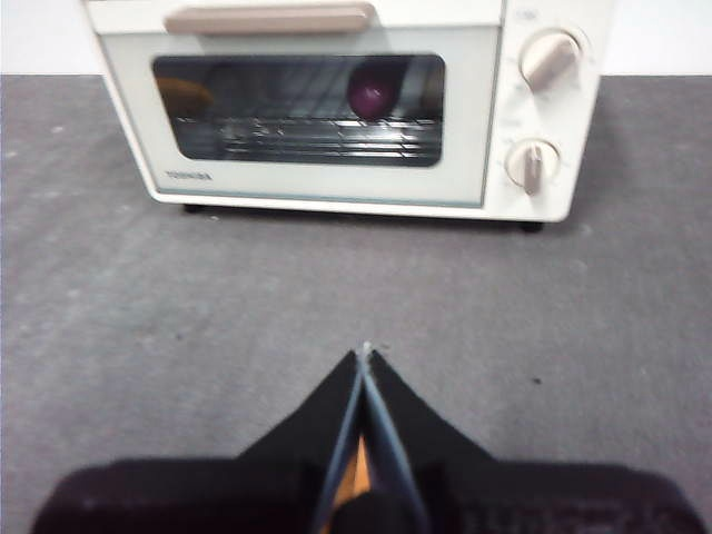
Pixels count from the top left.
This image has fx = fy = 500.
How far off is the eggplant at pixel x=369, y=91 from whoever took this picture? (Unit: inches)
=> 14.3
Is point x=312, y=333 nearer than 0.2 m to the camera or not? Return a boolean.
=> false
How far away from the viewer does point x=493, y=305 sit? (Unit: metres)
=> 0.368
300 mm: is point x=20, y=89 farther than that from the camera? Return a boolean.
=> true
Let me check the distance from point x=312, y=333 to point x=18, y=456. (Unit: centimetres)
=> 19.0
